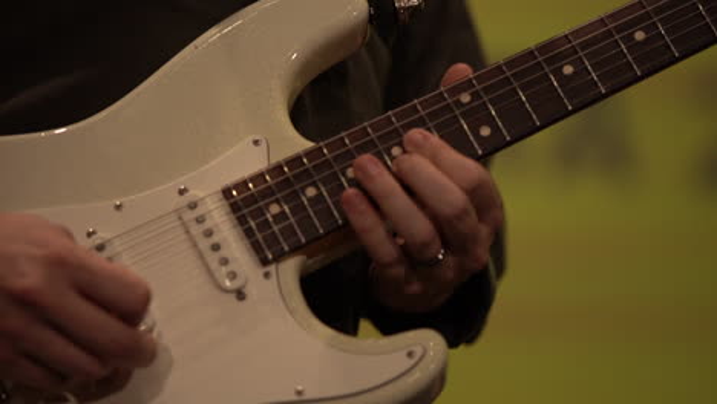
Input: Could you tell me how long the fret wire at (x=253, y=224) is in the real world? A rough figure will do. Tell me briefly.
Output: Roughly 0.05 meters at its longest.
